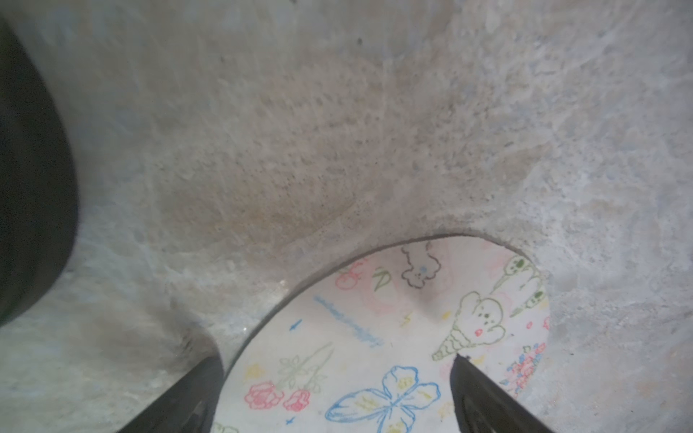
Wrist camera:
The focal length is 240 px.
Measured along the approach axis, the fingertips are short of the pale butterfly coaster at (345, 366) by 0.9 centimeters.
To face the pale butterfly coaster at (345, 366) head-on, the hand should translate 0.2 centimeters right and 1.7 centimeters down.
